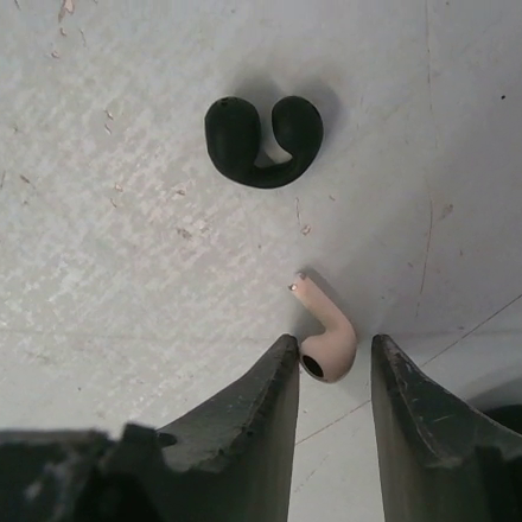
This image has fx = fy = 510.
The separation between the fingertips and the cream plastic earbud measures 4 millimetres.
